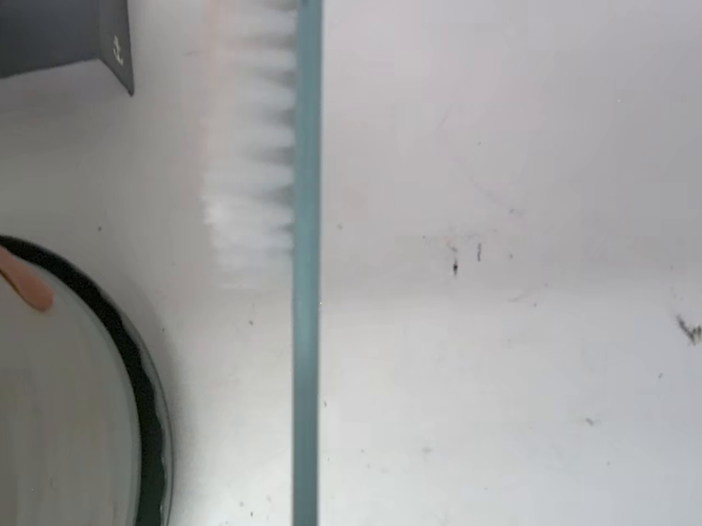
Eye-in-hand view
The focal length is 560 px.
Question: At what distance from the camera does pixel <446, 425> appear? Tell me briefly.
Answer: Around 274 millimetres.

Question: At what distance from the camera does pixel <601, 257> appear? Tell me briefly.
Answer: Around 297 millimetres.

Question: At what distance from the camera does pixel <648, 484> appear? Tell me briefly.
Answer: Around 275 millimetres.

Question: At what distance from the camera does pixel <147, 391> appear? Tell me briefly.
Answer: Around 267 millimetres.

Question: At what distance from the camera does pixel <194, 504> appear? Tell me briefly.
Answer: Around 265 millimetres.

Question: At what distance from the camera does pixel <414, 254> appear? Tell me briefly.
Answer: Around 291 millimetres.

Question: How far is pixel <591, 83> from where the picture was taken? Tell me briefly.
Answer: Roughly 316 millimetres.

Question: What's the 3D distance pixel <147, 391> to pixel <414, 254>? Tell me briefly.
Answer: Roughly 148 millimetres in a straight line.

